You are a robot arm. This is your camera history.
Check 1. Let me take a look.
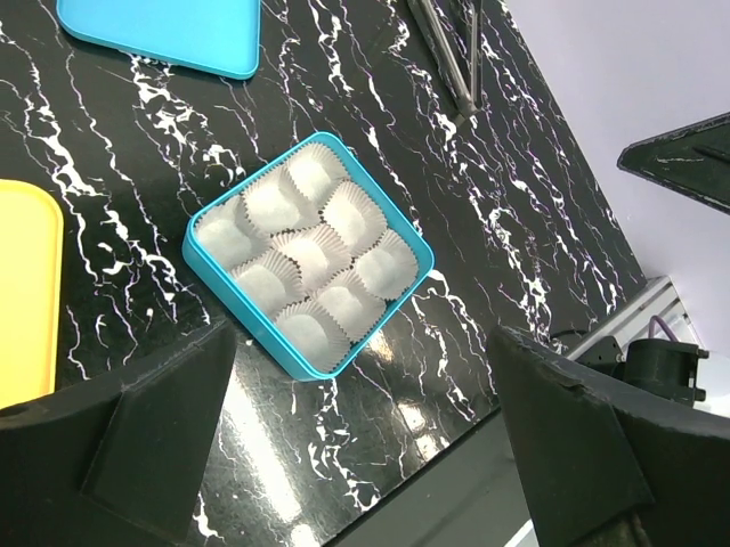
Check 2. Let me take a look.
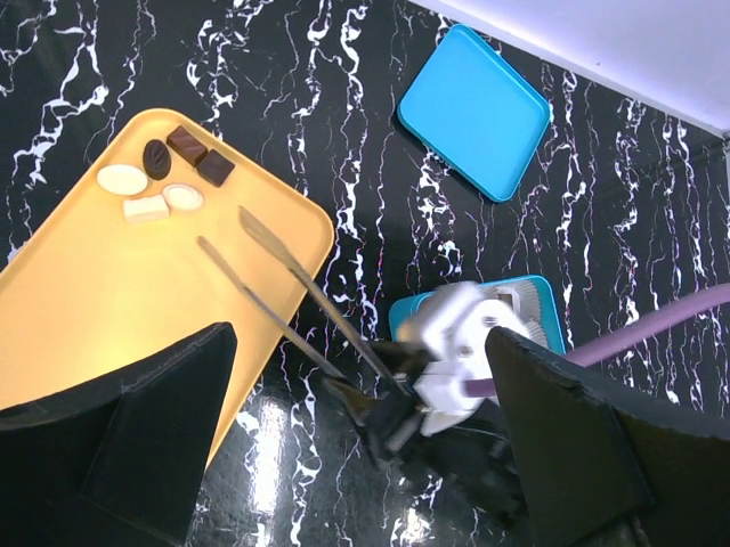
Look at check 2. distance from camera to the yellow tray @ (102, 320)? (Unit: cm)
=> 38.0 cm
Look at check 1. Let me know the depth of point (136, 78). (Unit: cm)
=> 43.1 cm
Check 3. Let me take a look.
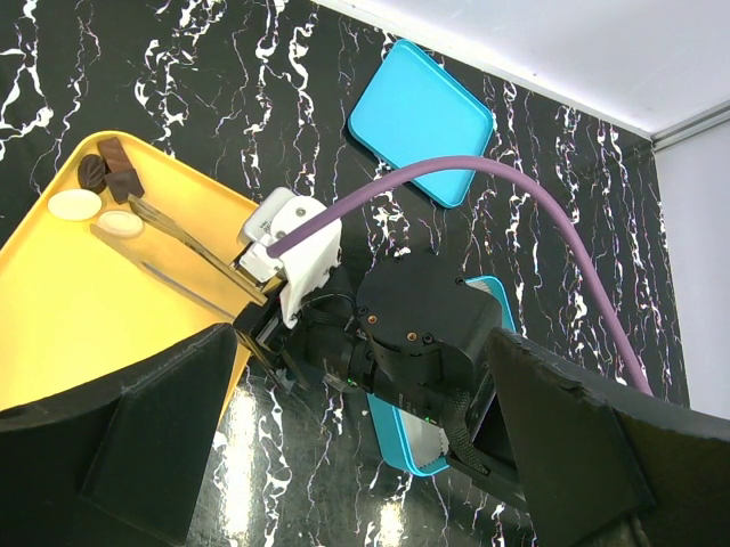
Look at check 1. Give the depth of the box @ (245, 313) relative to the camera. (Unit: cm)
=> 39.0 cm
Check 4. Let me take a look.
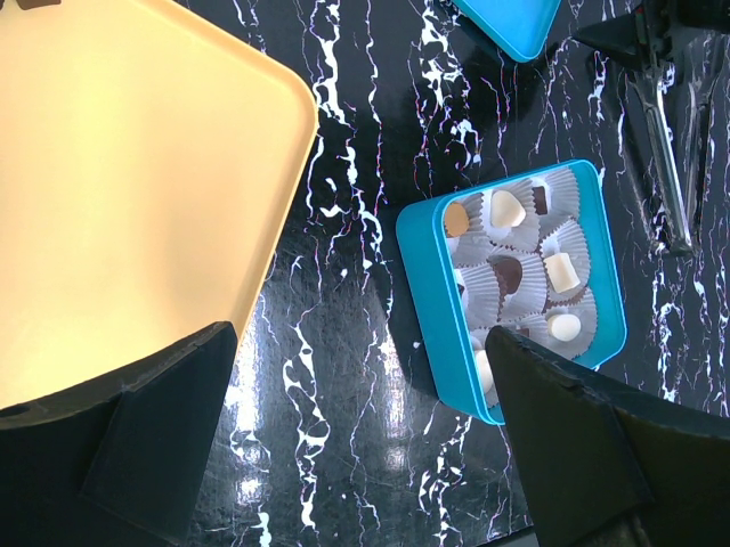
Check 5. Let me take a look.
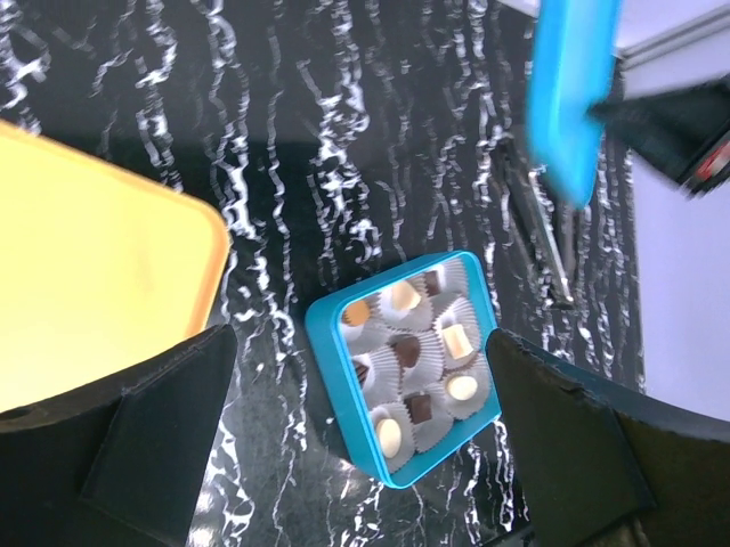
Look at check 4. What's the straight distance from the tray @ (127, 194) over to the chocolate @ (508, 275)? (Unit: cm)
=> 29.8 cm
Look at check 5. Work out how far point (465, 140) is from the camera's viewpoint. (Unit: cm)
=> 55.0 cm
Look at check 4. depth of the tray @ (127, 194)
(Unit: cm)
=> 27.2 cm
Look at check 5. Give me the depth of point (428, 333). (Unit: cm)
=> 46.6 cm
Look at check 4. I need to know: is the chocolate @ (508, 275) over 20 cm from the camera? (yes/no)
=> yes
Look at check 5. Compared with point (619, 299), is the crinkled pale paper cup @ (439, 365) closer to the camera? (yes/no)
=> yes
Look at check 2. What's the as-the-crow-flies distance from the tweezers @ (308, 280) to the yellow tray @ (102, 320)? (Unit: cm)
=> 18.7 cm
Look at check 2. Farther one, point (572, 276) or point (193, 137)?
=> point (572, 276)
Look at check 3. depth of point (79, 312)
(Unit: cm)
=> 38.2 cm
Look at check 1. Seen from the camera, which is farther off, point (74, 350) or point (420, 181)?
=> point (420, 181)
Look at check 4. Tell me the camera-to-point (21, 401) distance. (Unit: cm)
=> 24.9 cm
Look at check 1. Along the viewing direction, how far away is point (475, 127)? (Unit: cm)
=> 63.2 cm
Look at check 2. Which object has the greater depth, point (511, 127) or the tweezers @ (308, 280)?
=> point (511, 127)
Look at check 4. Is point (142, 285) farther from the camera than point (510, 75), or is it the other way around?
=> point (510, 75)
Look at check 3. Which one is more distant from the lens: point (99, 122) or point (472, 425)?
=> point (99, 122)
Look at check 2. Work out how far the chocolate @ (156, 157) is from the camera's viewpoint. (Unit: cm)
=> 40.4 cm
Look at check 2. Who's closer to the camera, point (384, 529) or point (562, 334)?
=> point (384, 529)
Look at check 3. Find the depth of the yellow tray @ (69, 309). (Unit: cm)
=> 37.9 cm
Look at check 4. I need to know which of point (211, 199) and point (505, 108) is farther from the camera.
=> point (505, 108)
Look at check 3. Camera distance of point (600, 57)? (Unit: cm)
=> 69.2 cm
